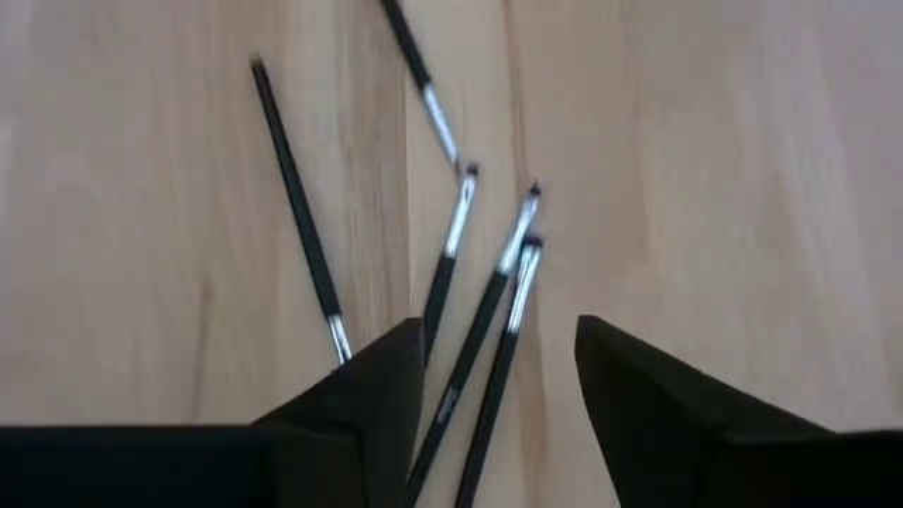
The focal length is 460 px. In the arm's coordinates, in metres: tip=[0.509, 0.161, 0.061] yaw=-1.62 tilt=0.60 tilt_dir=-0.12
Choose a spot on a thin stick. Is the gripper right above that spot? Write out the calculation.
Thin stick: pixel (325, 288)
Going straight down, the gripper lands at: (476, 343)
Offset right in the picture ≈ -0.053 m
Offset up in the picture ≈ 0.017 m
Picture right, in the arm's axes = (cos(yaw), sin(yaw)) = (cos(-1.62), sin(-1.62)) = (-0.049, -0.999)
Picture up, in the arm's axes = (-sin(yaw), cos(yaw)) = (0.999, -0.049)
Move = offset right * picture right + offset up * picture up = -0.053 * (-0.049, -0.999) + 0.017 * (0.999, -0.049) = (0.020, 0.052) m
Goal = tip + move = (0.509, 0.161) + (0.020, 0.052) = (0.529, 0.213) m
Distance to move = sqrt(0.020^2 + 0.052^2) = 0.056 m
Lined up (within 0.02 m)? 0.056 >= 0.02, so no
